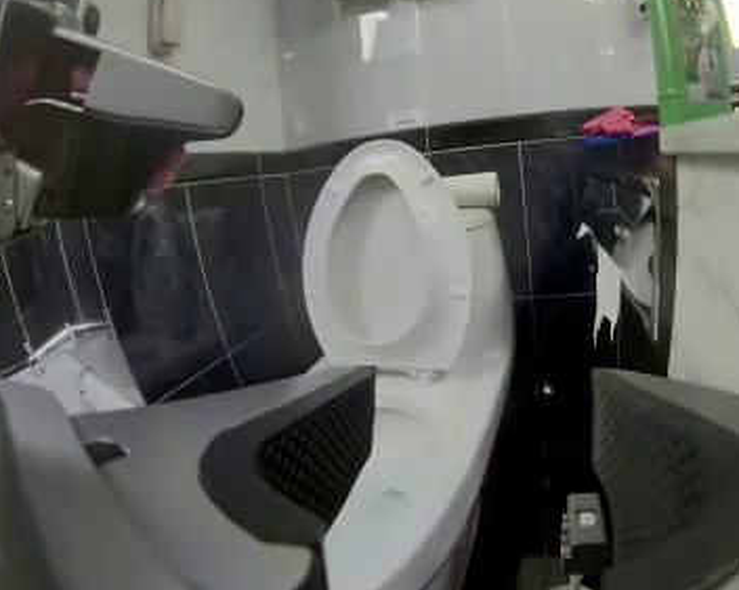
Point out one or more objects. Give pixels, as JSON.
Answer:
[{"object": "brush", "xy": [574, 570]}]

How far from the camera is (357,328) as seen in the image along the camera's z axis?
0.652 meters

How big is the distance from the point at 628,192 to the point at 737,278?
0.631ft

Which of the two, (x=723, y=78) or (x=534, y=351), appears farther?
(x=534, y=351)

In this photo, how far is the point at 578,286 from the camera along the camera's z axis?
2.204 ft

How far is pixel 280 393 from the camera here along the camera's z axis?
0.082 metres

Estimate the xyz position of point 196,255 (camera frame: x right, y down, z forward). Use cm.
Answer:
(-39.2, -7.2, 72.9)

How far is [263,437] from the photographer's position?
0.216ft

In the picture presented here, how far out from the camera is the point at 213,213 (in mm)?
753

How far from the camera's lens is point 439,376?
0.600 m

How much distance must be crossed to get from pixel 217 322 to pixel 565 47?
1.033 m

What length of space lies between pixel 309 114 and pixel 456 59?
44.7cm

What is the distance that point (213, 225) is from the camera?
0.759 m

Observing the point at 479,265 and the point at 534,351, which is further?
the point at 534,351

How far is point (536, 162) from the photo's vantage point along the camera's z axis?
1.980ft

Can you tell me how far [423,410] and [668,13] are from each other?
2.086ft

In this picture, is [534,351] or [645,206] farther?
[534,351]

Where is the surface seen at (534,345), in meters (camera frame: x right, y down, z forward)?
(0.428, 0.155, 0.791)
